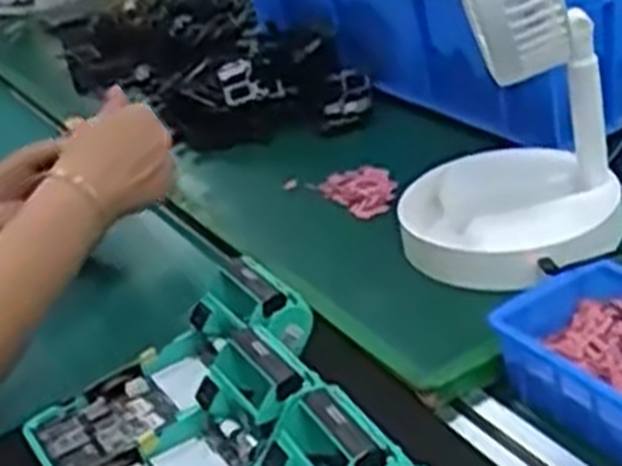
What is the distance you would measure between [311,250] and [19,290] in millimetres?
213

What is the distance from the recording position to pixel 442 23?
0.879 meters

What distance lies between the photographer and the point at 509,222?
0.725 metres

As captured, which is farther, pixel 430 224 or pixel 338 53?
pixel 338 53

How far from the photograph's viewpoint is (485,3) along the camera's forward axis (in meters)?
0.592

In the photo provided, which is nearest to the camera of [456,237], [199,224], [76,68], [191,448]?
[191,448]

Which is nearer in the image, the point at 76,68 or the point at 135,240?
the point at 135,240

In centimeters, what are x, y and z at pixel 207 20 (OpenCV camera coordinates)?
(-11.7, -24.0, 119.7)

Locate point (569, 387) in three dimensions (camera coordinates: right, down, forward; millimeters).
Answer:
(143, 86, 580)

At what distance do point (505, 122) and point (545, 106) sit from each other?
39 millimetres

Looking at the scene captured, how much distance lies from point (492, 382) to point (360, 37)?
0.452m

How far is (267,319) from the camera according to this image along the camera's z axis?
0.618 m

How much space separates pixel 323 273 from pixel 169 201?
0.471 feet

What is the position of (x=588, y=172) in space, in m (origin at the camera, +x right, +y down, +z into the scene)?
(0.193, -0.042, 0.722)

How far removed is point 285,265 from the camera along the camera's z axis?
80.4cm

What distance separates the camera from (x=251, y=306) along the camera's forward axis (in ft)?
2.110

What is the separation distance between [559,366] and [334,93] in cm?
44.2

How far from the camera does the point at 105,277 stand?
2.578ft

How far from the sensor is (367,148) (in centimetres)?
95.0

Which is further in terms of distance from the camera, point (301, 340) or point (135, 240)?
point (135, 240)

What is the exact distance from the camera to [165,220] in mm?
835

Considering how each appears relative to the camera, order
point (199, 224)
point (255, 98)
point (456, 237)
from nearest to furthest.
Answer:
1. point (456, 237)
2. point (199, 224)
3. point (255, 98)

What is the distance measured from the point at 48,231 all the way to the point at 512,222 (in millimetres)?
318
